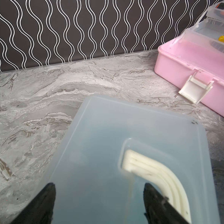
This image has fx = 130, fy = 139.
remaining stroke from fingertips to the pink box located at (215, 80): 0.199 meters.
planar gripper move to the pink box located at (215, 80): Right: 0.248 meters, then up: 0.012 meters.
